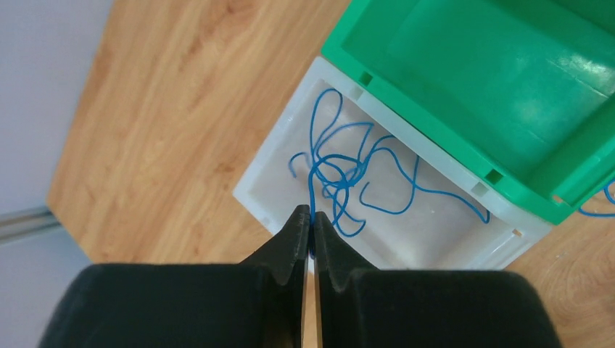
Which one's nearer, the point at column 106, row 104 or the point at column 359, row 122?
point at column 359, row 122
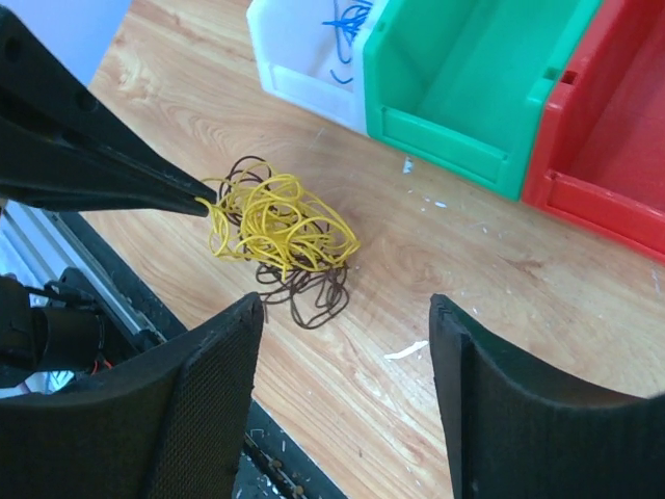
Which one's nearer, the point at column 612, row 164 or the point at column 333, row 288?
point at column 612, row 164
